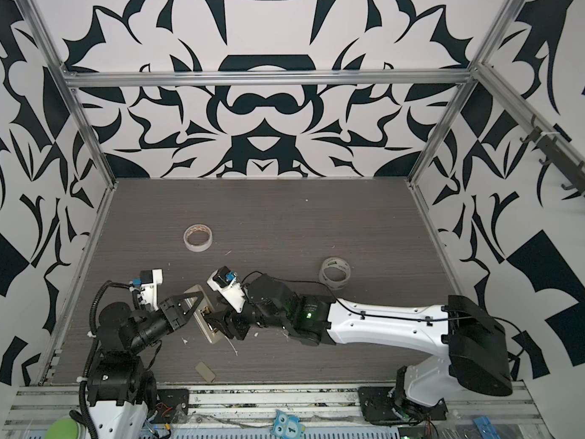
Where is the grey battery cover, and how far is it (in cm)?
(200, 367), 81.1 cm
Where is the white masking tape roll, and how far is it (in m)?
(197, 237), 1.052 m
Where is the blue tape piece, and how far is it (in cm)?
(483, 424), 71.4 cm
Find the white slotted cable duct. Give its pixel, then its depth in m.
(388, 438), 0.718 m
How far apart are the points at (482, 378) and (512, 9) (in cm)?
88.5
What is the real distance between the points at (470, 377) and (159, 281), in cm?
57.2
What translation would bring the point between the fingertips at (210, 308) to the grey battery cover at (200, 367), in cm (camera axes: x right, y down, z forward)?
-3.4, 17.4, 8.3
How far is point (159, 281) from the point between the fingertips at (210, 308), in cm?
13.1
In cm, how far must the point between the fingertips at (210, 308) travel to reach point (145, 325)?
14.7
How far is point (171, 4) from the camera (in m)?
0.806
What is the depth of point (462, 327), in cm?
49.8
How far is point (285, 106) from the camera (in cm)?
104.4
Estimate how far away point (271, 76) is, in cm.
94.4
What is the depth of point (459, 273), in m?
1.027
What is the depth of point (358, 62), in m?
0.931
